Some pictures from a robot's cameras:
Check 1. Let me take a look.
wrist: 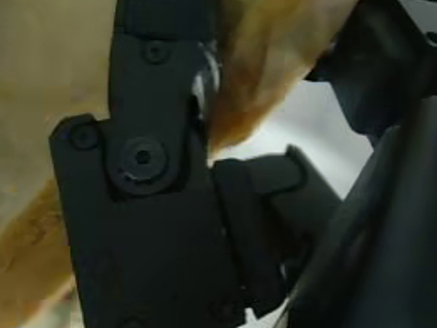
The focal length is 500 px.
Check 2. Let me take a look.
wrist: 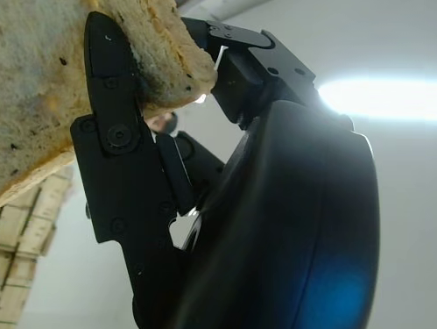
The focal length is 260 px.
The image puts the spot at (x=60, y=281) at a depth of 3314 millimeters.
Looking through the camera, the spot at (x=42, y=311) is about 3248 millimeters away.
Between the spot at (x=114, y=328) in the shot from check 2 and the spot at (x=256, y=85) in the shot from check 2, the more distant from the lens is the spot at (x=114, y=328) in the shot from check 2.
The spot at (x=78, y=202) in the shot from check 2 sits 3353 millimeters from the camera.
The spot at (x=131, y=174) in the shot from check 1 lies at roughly 78 millimeters from the camera.
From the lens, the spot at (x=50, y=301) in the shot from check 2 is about 3282 millimeters away.
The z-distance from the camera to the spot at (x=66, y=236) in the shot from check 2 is 3320 millimeters.
